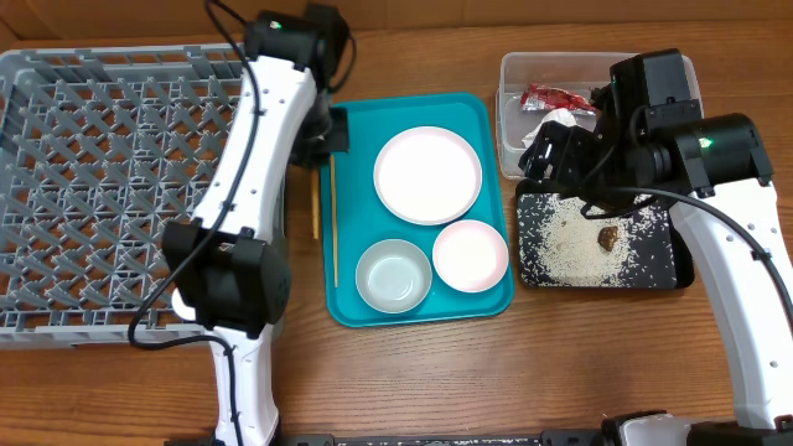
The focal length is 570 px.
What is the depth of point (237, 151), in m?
0.514
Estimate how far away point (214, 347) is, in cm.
58.3
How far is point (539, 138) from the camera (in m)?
0.630
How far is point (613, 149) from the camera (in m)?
0.573
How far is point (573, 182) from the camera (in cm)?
61.1
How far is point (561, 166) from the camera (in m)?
0.607
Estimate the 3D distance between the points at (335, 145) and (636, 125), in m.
0.352
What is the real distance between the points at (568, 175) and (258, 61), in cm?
34.0
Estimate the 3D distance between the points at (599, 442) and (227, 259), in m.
0.509
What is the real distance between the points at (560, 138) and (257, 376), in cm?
42.4
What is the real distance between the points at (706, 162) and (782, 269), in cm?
9.4
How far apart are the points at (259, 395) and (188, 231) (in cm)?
24.0
